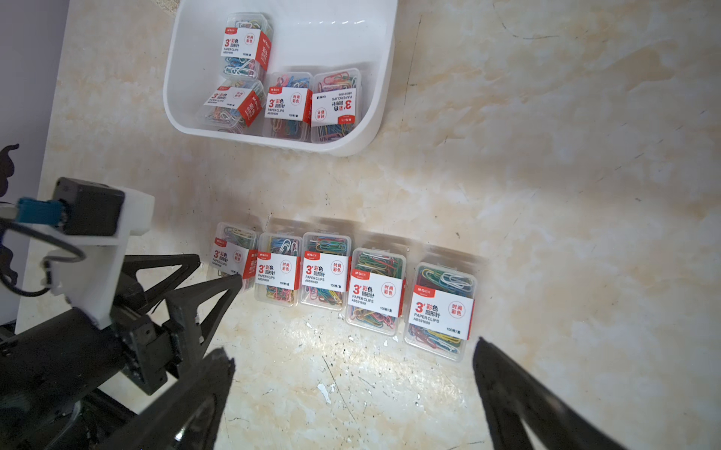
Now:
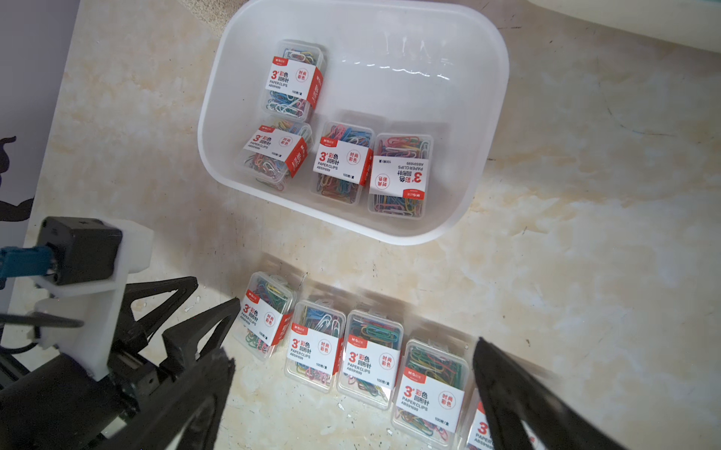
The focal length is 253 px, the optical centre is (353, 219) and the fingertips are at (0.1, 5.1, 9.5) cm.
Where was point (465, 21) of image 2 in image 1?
out of view
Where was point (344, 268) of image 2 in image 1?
[301, 202]
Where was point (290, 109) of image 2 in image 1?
[243, 70]
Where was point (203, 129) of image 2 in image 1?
[168, 91]
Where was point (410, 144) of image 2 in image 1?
[342, 80]
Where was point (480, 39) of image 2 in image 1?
out of view
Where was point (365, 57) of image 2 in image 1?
[303, 17]
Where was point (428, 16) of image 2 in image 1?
out of view
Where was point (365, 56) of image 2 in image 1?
[303, 16]
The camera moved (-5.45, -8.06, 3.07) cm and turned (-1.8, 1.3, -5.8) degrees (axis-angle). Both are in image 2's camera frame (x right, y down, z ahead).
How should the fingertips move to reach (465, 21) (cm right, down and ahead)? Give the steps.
In image 1: out of view, so can't triangulate
Depth ≈ 18.7 cm
Right of the camera ≈ 8.3 cm
Down from the camera ≈ -13.7 cm
Offset = (right, down, depth) - fingertips = (8.3, -13.7, 18.7) - (0.1, 5.1, 9.5) = (8.2, -18.8, 9.2) cm
Is that point where the fingertips would close? no
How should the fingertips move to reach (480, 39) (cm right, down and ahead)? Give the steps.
In image 1: out of view, so can't triangulate
Depth ≈ 19.3 cm
Right of the camera ≈ 9.7 cm
Down from the camera ≈ -12.8 cm
Offset = (right, down, depth) - fingertips = (9.7, -12.8, 19.3) - (0.1, 5.1, 9.5) = (9.6, -17.9, 9.8) cm
Is that point where the fingertips would close? no
